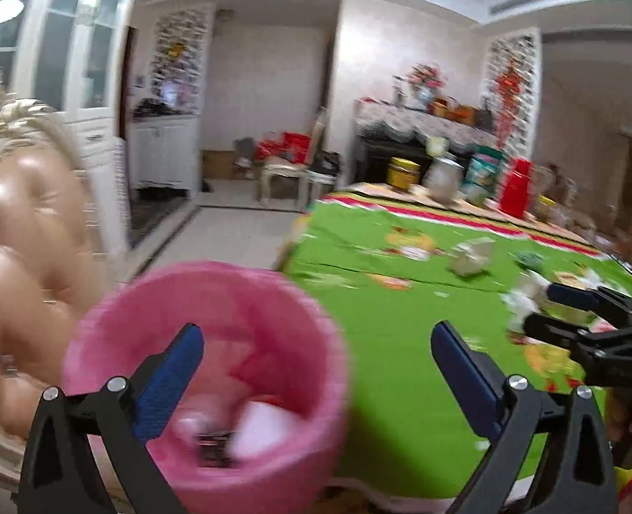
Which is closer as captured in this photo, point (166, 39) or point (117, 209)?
point (117, 209)

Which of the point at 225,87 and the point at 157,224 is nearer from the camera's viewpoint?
the point at 157,224

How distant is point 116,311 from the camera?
0.735 feet

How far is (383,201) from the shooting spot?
0.755m

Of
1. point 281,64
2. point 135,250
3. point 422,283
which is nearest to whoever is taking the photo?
point 422,283

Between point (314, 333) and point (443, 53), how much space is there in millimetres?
3375

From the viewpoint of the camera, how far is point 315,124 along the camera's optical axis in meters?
2.702

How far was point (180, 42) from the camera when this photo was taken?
2.255m

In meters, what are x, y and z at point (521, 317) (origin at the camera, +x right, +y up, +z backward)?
(0.275, -0.083, -0.290)

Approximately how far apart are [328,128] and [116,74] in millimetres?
2072

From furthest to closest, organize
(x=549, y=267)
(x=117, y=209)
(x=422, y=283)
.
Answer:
1. (x=117, y=209)
2. (x=549, y=267)
3. (x=422, y=283)

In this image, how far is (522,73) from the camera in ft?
5.599

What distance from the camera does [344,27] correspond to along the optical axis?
212.2 centimetres

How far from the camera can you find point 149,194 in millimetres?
2831

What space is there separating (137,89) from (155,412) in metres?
3.660

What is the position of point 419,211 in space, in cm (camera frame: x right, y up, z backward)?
(28.3, 12.4, -71.8)

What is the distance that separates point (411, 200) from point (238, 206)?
2.404 m

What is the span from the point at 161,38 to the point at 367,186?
3.433m

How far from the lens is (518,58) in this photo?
1.693 m

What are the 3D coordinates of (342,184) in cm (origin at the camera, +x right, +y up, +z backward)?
(26.9, 73.0, -272.1)

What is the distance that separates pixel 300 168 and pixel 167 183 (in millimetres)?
1572

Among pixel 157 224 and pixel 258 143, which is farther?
pixel 258 143

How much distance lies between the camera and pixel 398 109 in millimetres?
2268
